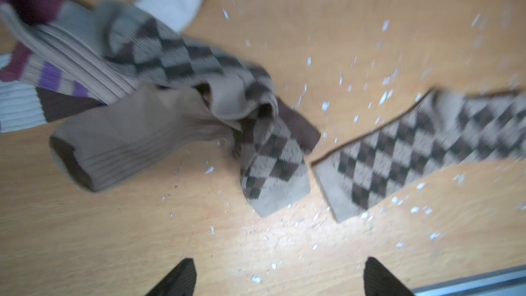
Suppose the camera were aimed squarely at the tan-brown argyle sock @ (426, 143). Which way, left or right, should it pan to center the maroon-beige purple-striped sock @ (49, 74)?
left
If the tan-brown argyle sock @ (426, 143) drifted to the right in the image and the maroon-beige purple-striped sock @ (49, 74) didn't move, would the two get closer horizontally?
no
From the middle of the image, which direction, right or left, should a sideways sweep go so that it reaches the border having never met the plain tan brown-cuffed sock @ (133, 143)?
right
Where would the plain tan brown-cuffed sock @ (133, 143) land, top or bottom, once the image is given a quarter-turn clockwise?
top
